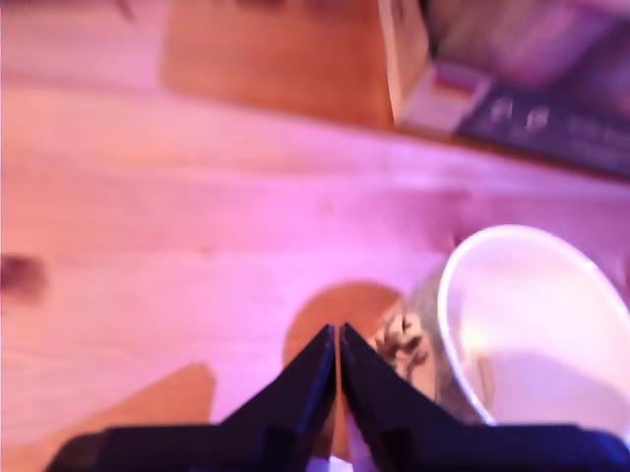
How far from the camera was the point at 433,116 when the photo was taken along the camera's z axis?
28.7 centimetres

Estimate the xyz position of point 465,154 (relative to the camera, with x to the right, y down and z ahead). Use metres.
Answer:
(0.096, -0.063, 0.310)

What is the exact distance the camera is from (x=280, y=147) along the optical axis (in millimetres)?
265

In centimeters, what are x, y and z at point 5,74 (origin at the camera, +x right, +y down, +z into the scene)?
(-16.8, -9.0, 23.3)

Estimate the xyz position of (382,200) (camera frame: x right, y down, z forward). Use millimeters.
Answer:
(34, -27, 270)

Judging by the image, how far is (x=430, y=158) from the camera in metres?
0.30

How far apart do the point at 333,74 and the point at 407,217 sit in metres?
0.12

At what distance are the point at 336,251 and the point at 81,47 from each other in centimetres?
18.7

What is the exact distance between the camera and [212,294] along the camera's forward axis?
0.21 m

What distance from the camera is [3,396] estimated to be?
0.17 m

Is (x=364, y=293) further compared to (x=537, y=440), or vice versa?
(x=364, y=293)

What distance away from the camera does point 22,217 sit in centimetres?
20.3

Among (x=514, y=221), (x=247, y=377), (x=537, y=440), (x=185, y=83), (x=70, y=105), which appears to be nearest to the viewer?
(x=537, y=440)

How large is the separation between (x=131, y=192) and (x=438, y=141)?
0.20 metres

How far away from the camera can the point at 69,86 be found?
242 millimetres

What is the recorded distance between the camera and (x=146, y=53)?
268 mm

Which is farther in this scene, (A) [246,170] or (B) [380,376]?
(A) [246,170]

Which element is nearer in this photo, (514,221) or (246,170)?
(246,170)

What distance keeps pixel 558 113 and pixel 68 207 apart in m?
0.29

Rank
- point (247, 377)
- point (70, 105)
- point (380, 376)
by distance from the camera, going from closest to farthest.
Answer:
point (380, 376) < point (247, 377) < point (70, 105)

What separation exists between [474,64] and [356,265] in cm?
13.4

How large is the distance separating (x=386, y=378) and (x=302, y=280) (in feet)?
0.45

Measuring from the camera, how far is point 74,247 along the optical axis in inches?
8.01
